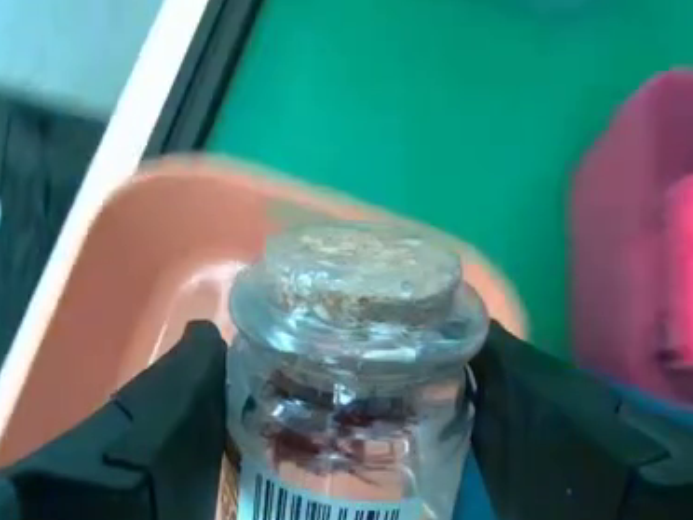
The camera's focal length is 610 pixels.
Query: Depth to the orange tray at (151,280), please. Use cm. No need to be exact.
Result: 26 centimeters
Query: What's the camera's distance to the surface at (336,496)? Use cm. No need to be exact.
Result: 9 centimeters
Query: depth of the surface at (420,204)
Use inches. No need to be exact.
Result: 11 inches
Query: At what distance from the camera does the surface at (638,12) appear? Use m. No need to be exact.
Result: 0.32 meters
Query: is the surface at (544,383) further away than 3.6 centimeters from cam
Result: Yes
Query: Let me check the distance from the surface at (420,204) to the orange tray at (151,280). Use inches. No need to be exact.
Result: 5 inches
